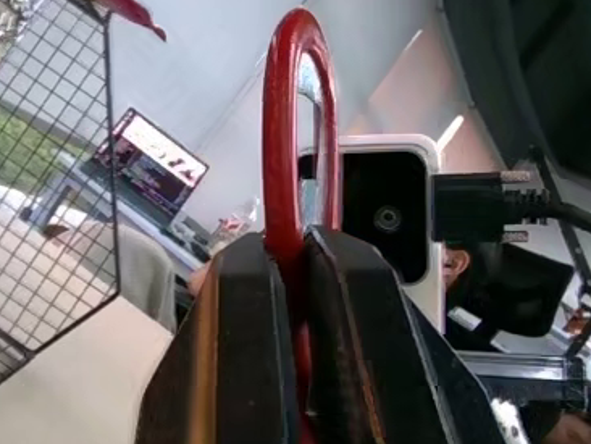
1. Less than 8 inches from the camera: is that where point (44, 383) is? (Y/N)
N
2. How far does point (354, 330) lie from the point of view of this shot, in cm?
Roughly 6.9 centimeters from the viewpoint.
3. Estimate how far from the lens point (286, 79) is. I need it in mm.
About 89 millimeters from the camera.
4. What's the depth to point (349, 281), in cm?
The depth is 7.5 centimeters.
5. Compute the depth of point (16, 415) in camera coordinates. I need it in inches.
It's 12.7 inches away.
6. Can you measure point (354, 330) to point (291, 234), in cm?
2.2 centimeters
